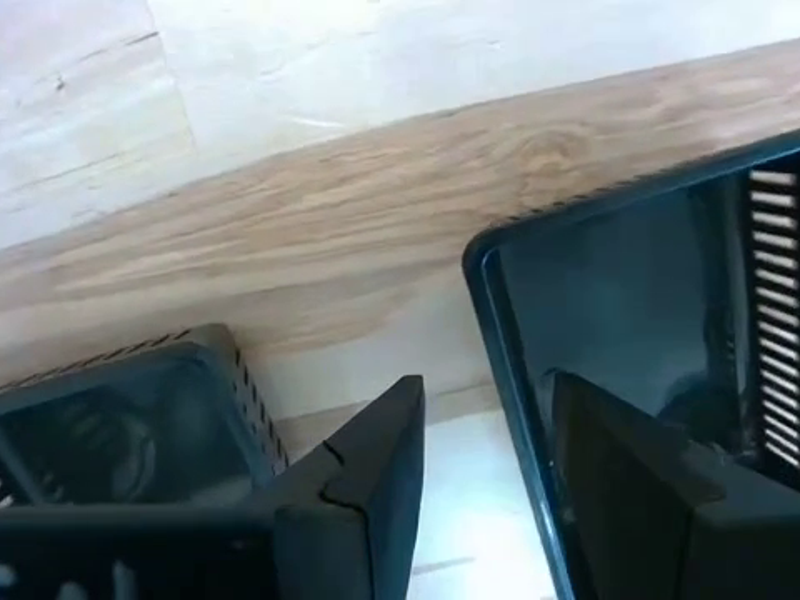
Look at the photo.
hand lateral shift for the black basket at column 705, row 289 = 84 mm right
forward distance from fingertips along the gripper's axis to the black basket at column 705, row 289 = 85 mm
